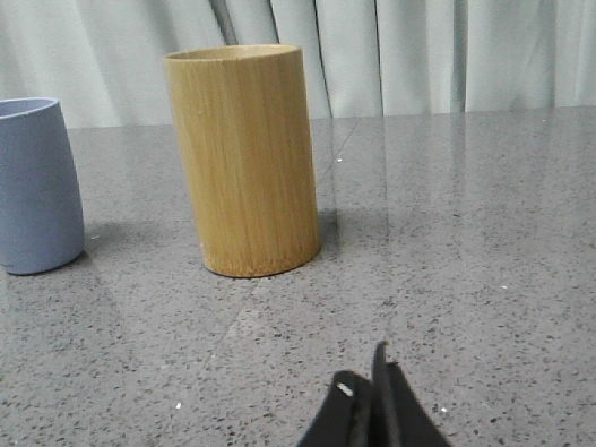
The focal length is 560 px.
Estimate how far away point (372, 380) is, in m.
0.11
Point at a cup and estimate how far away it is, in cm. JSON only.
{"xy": [41, 212], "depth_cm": 36.2}
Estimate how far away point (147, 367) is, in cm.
27.5
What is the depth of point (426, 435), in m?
0.09
